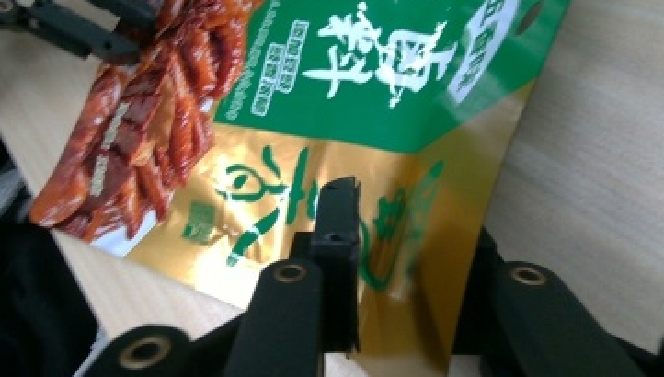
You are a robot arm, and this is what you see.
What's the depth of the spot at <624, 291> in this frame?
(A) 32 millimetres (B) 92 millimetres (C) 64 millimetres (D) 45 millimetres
B
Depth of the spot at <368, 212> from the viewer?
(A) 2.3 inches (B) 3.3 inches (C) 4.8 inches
C
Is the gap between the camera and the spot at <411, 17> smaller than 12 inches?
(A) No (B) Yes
B
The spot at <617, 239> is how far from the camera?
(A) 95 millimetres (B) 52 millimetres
A
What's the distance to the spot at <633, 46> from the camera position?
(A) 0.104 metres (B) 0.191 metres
A
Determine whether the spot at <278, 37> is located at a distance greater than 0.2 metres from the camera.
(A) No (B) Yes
A
